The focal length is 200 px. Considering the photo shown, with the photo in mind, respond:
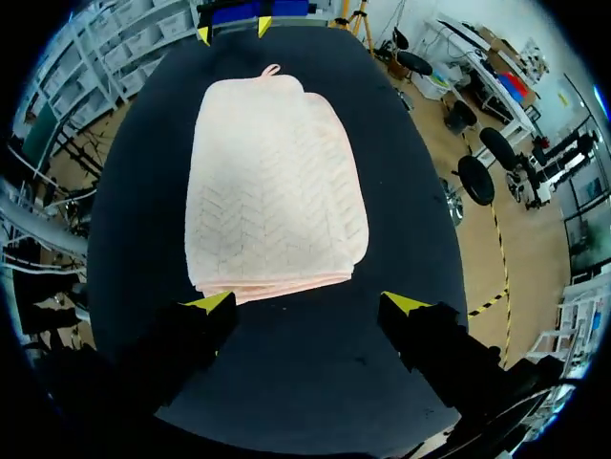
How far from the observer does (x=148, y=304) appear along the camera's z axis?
0.21 metres

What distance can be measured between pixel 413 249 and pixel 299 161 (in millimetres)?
202

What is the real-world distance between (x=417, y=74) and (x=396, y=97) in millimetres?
1685

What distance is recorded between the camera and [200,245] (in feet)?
0.68

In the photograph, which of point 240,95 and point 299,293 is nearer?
point 299,293

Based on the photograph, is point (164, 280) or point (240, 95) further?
point (240, 95)

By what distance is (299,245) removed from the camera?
22.5 cm

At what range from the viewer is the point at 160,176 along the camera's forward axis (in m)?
0.26

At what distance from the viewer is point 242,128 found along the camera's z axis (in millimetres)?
261

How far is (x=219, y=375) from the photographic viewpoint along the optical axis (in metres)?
0.19

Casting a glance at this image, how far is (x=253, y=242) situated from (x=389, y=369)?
9.51 inches

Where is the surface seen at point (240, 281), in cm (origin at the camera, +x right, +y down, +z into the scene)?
(-7.3, 5.6, 19.6)

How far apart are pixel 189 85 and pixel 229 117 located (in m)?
0.25

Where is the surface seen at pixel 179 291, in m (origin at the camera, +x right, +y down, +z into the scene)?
(-0.176, 0.084, 0.218)

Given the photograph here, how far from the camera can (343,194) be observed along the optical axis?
0.865ft

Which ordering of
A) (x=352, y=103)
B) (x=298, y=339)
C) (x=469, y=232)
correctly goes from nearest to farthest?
(x=298, y=339) < (x=352, y=103) < (x=469, y=232)

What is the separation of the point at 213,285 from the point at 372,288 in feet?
0.61

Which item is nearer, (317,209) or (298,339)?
(298,339)

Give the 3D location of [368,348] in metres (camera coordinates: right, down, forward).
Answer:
(0.074, 0.151, 0.213)

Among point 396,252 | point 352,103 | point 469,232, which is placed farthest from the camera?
point 469,232

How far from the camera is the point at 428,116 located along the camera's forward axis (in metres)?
1.30

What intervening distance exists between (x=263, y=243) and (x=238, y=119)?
198 millimetres

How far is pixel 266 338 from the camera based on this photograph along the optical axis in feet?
0.69
